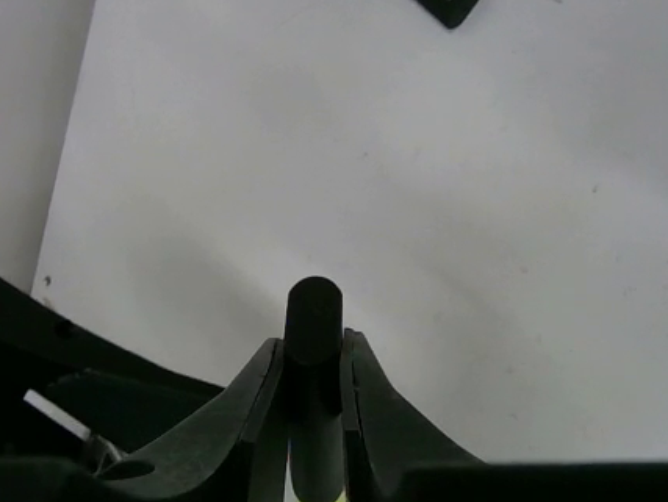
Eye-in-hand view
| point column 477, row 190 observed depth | 27.8 centimetres |
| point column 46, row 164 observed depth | 61.0 centimetres |
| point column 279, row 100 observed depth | 36.9 centimetres |
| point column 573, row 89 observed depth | 24.7 centimetres |
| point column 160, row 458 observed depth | 7.7 centimetres |
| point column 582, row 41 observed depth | 24.5 centimetres |
